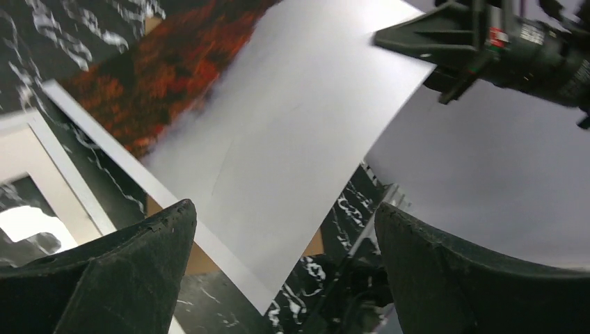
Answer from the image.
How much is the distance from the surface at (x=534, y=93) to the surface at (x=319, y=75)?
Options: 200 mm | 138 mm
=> 200 mm
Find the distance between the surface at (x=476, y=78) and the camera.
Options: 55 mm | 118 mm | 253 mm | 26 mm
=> 253 mm
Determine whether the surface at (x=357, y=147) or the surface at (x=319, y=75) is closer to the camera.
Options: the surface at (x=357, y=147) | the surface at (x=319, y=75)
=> the surface at (x=357, y=147)
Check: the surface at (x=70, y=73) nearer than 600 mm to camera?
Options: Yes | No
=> Yes
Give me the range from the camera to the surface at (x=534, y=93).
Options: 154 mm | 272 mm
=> 272 mm
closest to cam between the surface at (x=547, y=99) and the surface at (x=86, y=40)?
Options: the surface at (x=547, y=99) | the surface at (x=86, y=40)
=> the surface at (x=547, y=99)
